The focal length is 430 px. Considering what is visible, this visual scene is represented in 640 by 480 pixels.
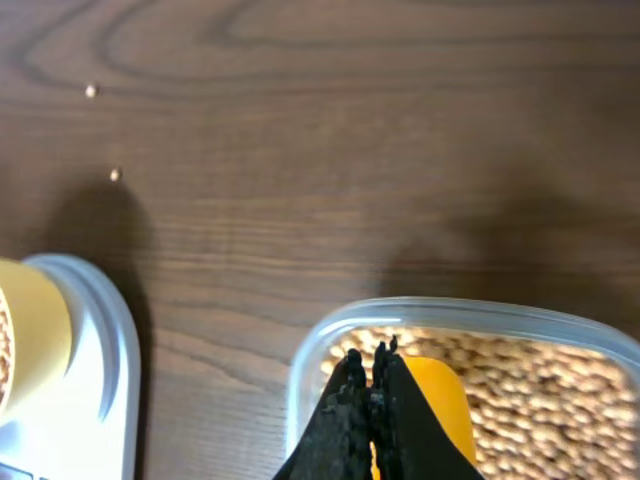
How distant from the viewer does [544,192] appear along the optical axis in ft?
0.73

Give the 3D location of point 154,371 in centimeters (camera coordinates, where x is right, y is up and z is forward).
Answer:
(-11.9, -9.5, 32.5)

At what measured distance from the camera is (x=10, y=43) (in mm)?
389

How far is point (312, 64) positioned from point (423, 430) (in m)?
0.26

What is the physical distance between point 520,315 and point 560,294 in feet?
0.24

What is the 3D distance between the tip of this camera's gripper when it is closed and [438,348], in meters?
0.12

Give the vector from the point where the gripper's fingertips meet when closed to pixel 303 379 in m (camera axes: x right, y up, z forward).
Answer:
(-0.015, -0.030, 0.107)

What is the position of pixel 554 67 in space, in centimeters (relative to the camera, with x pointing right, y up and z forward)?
(12.7, 9.4, 22.3)

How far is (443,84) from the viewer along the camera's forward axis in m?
0.25

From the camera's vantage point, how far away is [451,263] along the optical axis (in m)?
0.24

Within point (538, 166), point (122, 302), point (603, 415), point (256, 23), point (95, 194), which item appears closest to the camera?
point (603, 415)

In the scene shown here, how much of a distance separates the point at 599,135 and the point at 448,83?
8.6 centimetres

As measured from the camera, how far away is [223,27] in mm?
306

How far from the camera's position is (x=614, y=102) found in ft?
0.69

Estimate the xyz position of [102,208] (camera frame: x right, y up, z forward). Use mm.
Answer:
(-166, 24, 346)

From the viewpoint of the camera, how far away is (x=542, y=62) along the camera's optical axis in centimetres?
22.5

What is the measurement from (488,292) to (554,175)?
0.07 metres

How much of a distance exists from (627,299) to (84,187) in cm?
37.8

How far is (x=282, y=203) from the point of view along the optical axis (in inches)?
11.27

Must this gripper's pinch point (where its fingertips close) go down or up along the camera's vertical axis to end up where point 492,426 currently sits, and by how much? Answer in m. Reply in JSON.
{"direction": "down", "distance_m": 0.053}

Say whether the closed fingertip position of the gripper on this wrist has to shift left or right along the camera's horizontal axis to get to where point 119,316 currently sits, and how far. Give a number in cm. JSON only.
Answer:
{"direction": "left", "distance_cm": 14.6}

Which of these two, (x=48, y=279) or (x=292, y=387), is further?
(x=48, y=279)

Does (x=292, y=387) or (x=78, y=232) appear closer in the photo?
(x=292, y=387)

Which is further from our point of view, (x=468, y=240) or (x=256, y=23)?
(x=256, y=23)

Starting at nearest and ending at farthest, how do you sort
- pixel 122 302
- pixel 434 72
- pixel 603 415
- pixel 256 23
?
pixel 603 415 → pixel 434 72 → pixel 256 23 → pixel 122 302

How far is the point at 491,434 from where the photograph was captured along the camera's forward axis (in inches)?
7.73

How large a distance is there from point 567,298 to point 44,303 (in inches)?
12.20
